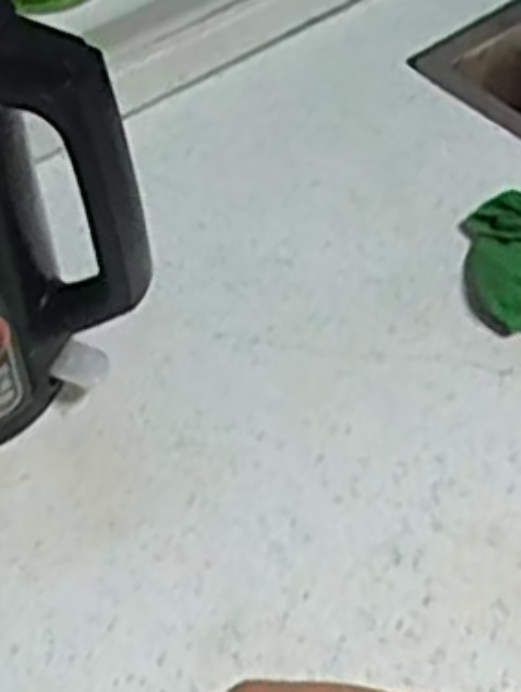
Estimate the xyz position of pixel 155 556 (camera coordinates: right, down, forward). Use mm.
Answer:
(-54, 106, 591)

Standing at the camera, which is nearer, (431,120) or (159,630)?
(159,630)

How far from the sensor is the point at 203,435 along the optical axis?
0.640 m

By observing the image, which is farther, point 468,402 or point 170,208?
point 170,208

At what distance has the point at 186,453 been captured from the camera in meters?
0.633

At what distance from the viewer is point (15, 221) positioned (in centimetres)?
53.8

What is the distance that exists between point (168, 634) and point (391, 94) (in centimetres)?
42.5

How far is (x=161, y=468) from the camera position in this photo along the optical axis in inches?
24.60

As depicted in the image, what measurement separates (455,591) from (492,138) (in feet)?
1.080

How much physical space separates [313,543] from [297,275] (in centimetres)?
17.9

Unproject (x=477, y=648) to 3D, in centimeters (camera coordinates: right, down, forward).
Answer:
(10.2, 14.2, 56.9)

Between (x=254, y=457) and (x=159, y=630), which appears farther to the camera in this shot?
(x=254, y=457)

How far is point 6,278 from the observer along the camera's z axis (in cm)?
55.9

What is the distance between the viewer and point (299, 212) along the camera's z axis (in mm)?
744

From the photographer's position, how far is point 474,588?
583 mm

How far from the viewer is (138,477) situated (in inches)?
24.40

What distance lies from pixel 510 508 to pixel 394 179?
23.9cm

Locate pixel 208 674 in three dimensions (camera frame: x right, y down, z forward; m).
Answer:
(-0.025, 0.153, 0.557)

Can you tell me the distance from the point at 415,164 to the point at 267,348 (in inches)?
6.95

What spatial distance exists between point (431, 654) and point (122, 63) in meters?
0.418

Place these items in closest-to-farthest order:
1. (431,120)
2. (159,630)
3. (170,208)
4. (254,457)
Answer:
(159,630) < (254,457) < (170,208) < (431,120)

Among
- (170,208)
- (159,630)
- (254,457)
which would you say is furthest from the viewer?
(170,208)

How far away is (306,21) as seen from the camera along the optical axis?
846 mm
